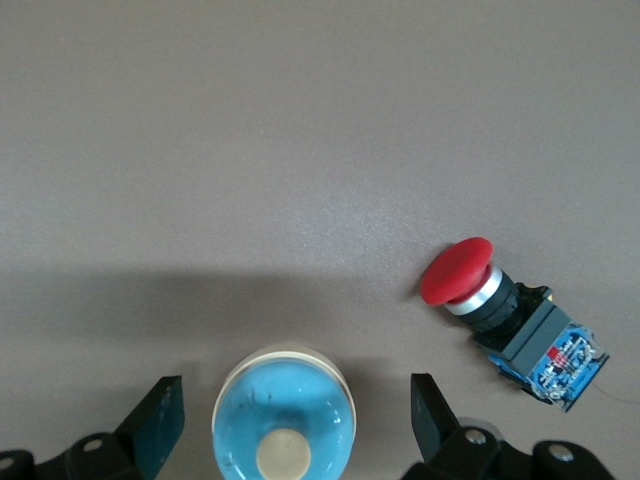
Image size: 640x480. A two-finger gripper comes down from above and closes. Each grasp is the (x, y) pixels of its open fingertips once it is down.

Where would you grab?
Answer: [[459, 365], [536, 267]]

